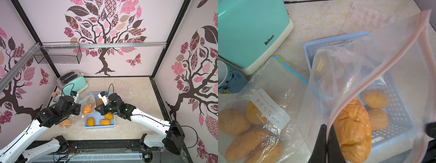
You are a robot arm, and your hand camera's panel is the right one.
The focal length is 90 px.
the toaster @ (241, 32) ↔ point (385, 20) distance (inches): 23.7
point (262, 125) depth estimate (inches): 10.3
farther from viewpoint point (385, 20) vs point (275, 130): point (385, 20)
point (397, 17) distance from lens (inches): 19.8
